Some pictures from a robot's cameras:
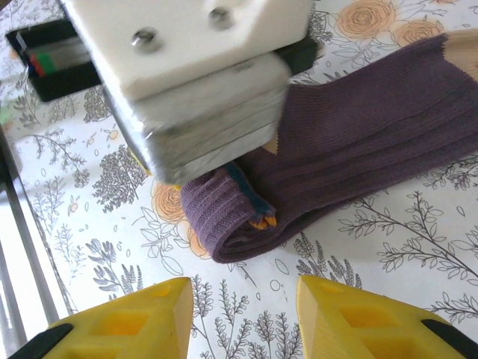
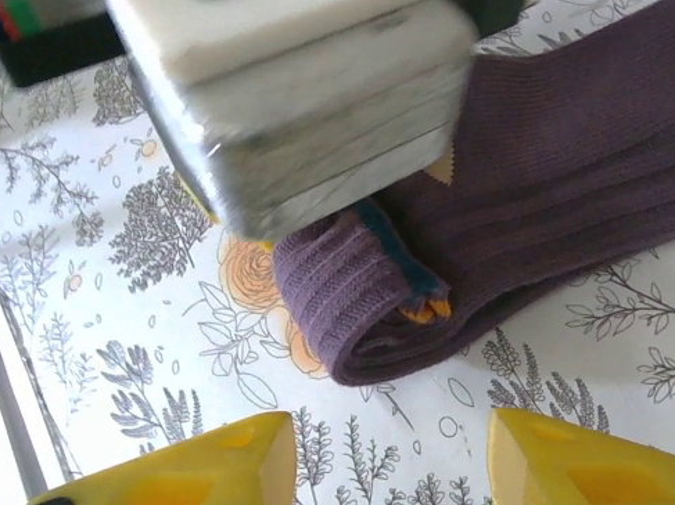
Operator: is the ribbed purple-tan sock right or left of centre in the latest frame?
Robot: right
